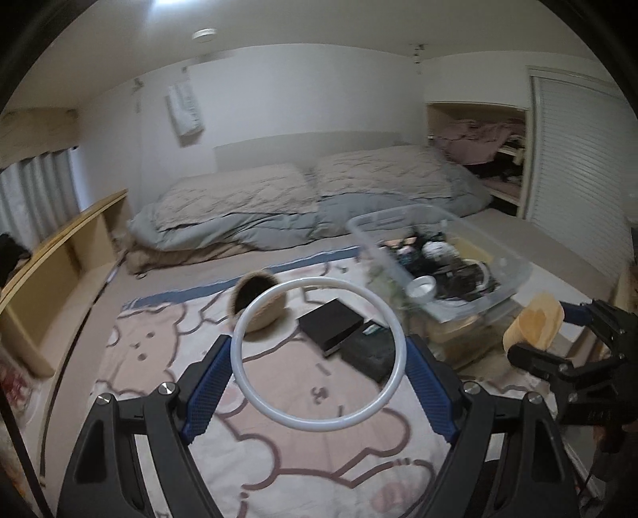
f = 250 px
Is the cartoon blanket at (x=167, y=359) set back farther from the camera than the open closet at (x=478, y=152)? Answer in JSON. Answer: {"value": false}
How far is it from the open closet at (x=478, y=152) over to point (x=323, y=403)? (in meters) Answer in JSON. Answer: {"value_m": 1.459}
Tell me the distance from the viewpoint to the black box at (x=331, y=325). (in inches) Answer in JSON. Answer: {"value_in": 19.5}
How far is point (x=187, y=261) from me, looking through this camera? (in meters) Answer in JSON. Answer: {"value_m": 0.892}
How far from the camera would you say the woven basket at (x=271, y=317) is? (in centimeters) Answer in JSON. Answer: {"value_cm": 54.0}
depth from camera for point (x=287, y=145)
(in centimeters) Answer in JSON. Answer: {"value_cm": 121.8}
